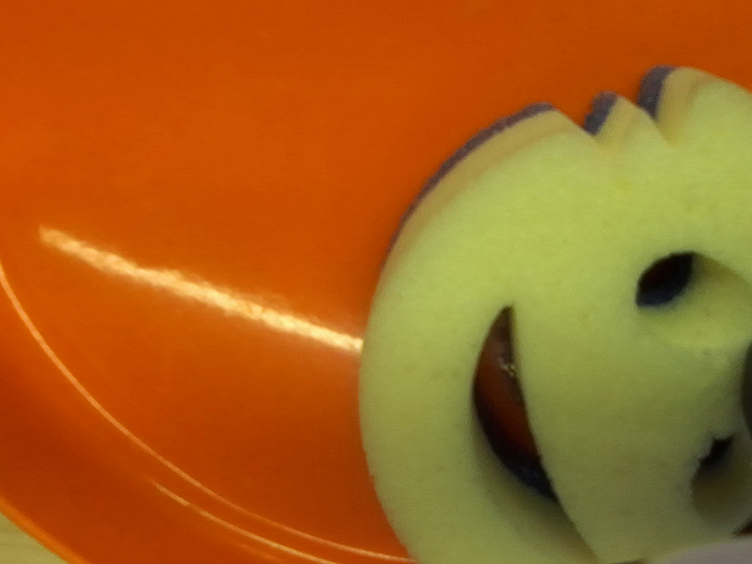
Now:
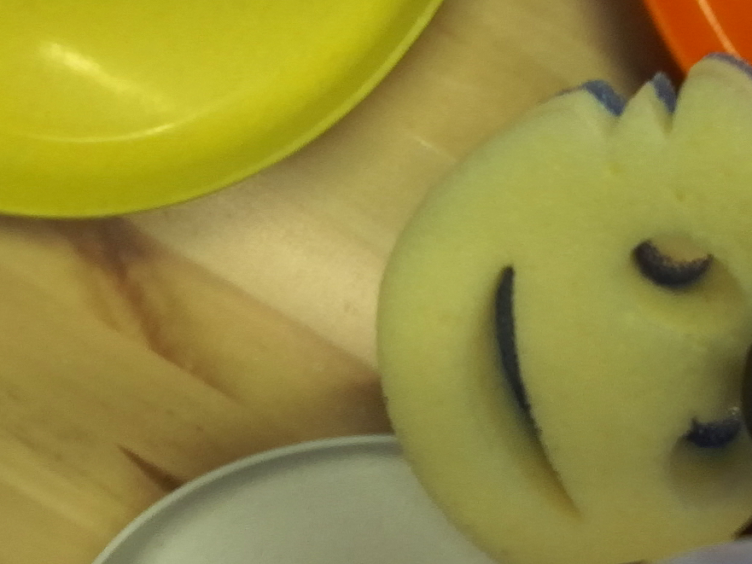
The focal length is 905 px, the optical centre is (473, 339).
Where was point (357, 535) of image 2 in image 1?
out of view
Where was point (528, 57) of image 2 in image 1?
out of view
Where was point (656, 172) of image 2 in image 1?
moved
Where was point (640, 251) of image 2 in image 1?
moved
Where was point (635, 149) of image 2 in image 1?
moved
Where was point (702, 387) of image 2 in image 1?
moved
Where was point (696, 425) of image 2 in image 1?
moved
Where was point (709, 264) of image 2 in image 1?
moved
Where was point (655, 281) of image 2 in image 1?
moved
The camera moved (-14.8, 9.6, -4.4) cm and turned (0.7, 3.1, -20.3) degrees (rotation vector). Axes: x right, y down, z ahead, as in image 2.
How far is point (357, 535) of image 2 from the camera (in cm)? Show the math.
Same point in image 1: out of view, so can't triangulate
Estimated depth ~ 29.8 cm
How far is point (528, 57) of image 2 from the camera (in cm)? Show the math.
Same point in image 1: out of view, so can't triangulate
Estimated depth ~ 25.1 cm
